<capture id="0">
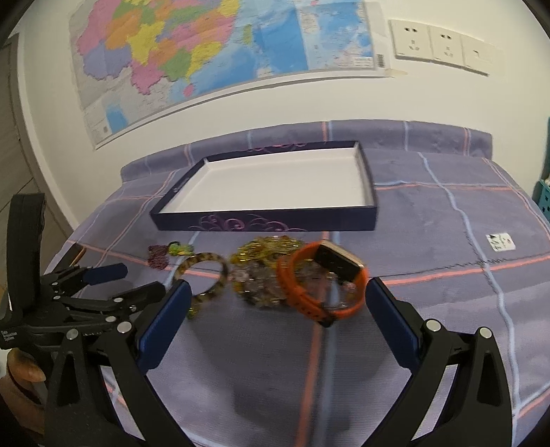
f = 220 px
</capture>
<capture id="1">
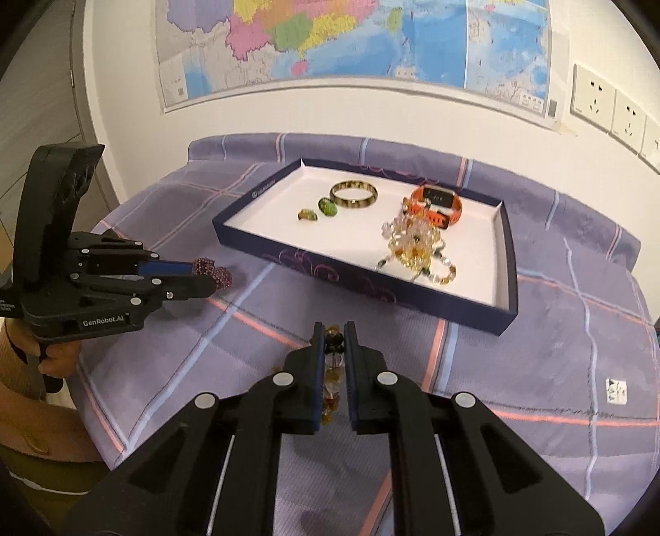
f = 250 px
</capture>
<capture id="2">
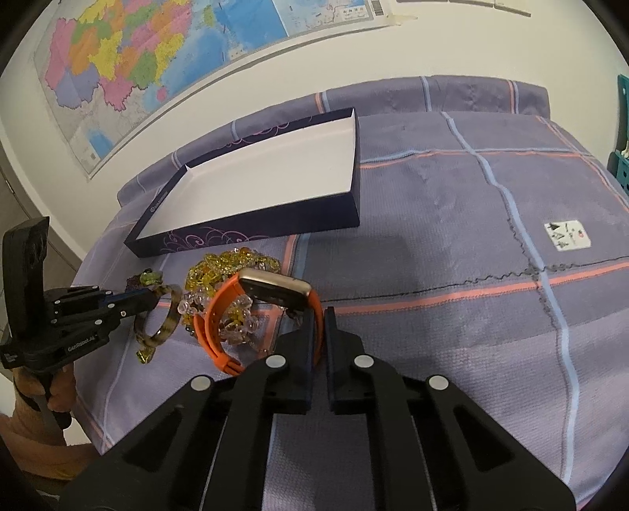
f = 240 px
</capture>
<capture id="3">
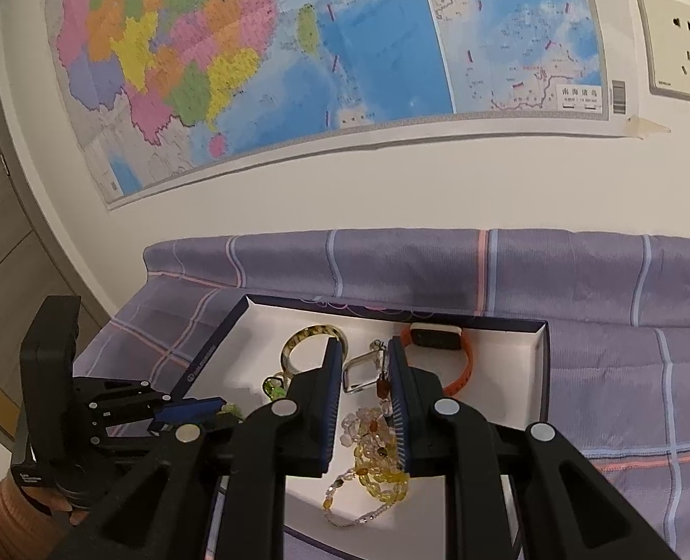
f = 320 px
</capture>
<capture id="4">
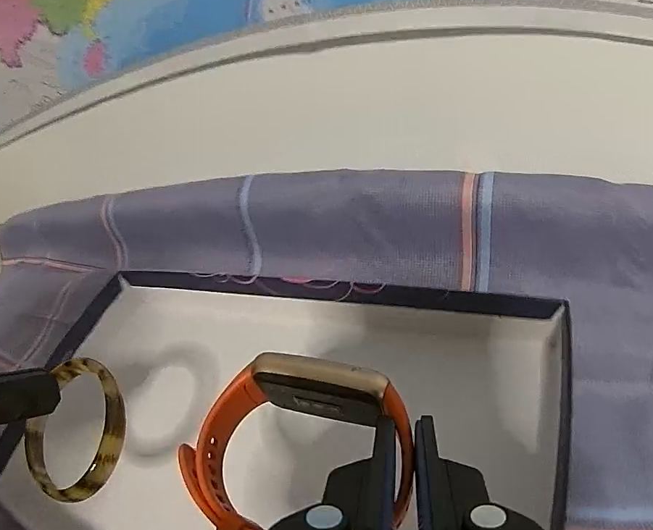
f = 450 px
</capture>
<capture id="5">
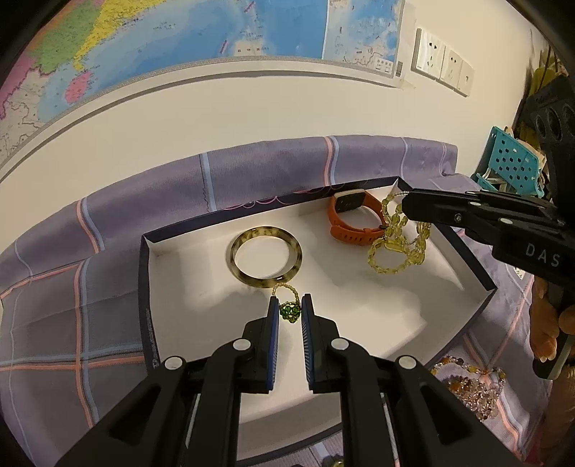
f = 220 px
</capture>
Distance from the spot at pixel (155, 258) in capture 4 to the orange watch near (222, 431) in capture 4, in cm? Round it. Estimated: 30 cm.
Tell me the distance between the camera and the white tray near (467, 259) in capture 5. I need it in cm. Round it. Around 18 cm.
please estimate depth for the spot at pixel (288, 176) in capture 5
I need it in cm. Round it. Close to 28 cm.
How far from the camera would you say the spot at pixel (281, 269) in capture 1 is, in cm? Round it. Roughly 24 cm.
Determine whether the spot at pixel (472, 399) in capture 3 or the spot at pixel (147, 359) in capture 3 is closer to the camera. The spot at pixel (472, 399) in capture 3 is closer.
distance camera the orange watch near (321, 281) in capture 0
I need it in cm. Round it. Depth: 18 cm.
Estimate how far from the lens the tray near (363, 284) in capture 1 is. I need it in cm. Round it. 20 cm.
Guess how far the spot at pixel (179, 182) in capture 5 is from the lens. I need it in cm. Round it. Estimated at 22 cm.
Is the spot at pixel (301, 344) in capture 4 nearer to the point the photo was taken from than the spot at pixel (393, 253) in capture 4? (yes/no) yes
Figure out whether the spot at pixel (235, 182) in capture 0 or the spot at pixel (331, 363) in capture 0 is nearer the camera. Closer: the spot at pixel (331, 363) in capture 0
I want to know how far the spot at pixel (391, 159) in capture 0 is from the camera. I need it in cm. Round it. About 31 cm from the camera.
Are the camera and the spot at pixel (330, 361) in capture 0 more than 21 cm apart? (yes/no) no
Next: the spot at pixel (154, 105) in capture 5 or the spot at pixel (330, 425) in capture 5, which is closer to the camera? It's the spot at pixel (330, 425) in capture 5.
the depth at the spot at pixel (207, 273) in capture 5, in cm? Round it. 18 cm.
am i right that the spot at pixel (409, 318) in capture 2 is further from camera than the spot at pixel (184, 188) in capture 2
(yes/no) no
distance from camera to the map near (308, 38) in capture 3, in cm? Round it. Estimated at 22 cm.
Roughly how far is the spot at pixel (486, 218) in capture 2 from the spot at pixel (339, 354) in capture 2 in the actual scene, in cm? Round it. It comes to 14 cm.
